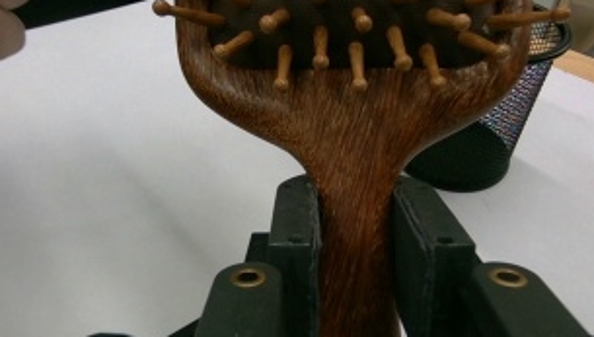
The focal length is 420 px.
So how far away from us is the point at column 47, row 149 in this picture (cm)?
The point at column 47, row 149 sits about 31.4 cm away.
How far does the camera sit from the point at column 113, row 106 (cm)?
Its depth is about 35.2 cm.
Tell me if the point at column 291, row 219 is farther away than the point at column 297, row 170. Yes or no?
no
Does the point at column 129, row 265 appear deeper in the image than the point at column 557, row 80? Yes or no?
no
